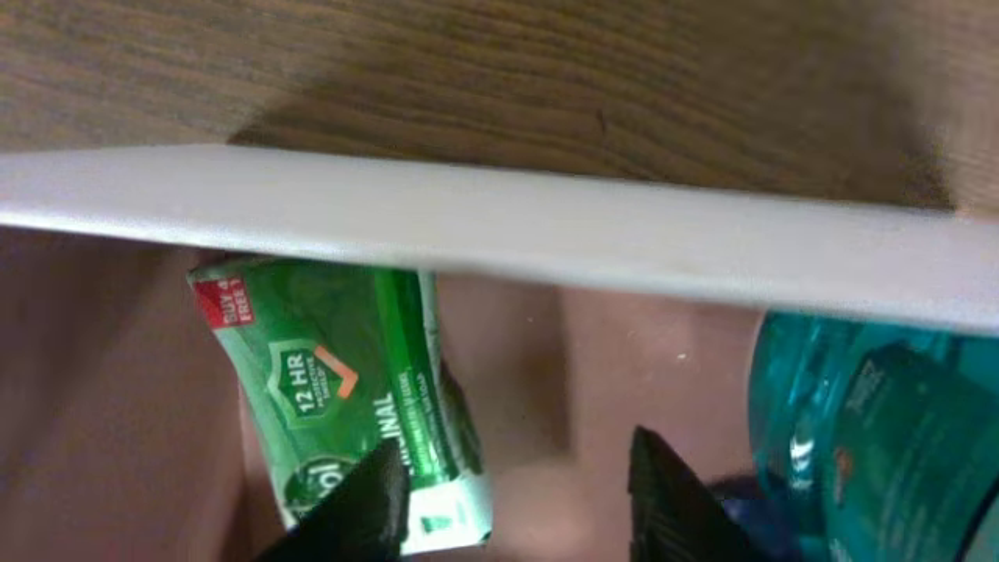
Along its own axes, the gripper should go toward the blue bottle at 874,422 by 6.8 centimeters right and 1.1 centimeters up.
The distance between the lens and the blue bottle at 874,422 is 8.9 centimeters.
